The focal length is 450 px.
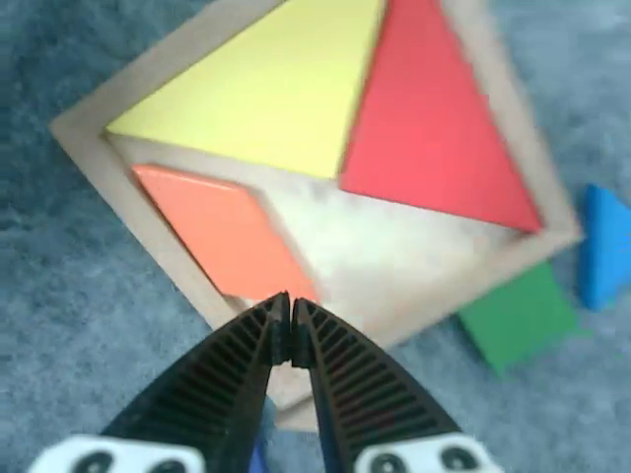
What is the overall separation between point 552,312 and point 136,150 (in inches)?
6.03

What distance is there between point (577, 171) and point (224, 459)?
146mm

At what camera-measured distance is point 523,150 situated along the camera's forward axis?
0.141 m

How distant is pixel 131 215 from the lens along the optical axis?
0.144 m

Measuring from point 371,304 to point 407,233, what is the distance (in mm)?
30

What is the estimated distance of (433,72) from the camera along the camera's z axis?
0.132 metres

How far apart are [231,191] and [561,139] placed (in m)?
0.112

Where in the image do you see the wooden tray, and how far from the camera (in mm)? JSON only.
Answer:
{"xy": [79, 130], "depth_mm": 136}

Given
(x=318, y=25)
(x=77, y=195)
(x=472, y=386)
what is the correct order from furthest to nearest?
(x=472, y=386), (x=77, y=195), (x=318, y=25)

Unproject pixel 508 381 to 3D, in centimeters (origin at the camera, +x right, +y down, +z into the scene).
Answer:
(7.9, 6.0, 17.9)

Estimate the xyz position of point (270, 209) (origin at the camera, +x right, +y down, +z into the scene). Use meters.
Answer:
(-0.014, -0.007, 0.150)

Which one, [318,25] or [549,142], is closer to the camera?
[318,25]

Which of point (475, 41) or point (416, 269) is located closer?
point (475, 41)

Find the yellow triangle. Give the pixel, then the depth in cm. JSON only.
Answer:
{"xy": [265, 90], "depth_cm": 13.2}

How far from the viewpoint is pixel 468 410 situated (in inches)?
7.16

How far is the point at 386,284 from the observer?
0.161 m

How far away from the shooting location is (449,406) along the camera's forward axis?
181 mm

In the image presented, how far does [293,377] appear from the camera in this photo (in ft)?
0.534

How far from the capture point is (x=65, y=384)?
0.169 metres
